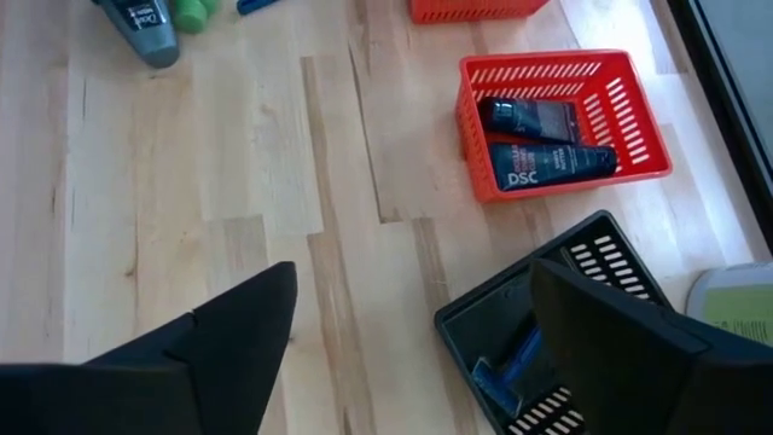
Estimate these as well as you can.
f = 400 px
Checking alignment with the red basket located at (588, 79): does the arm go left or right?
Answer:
right
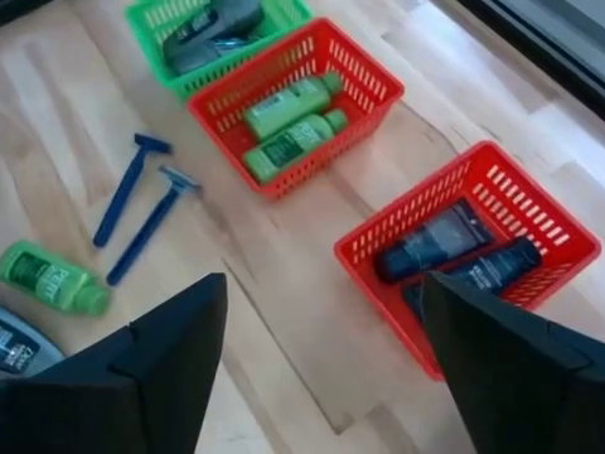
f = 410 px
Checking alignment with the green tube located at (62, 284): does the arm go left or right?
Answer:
left
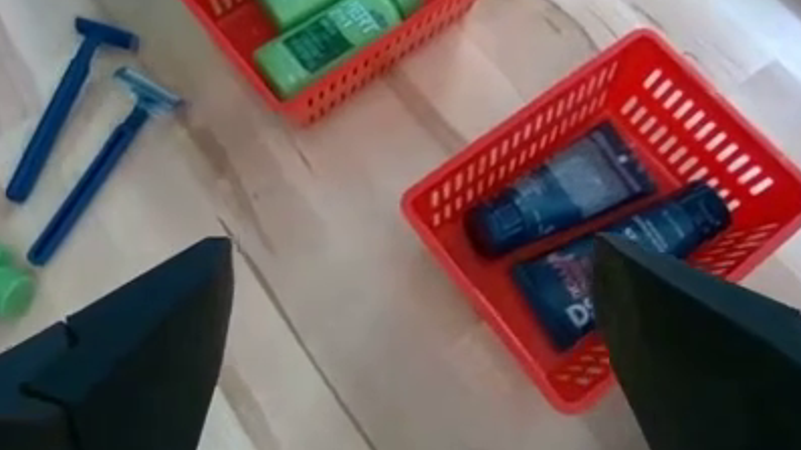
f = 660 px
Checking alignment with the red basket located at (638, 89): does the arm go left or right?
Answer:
right
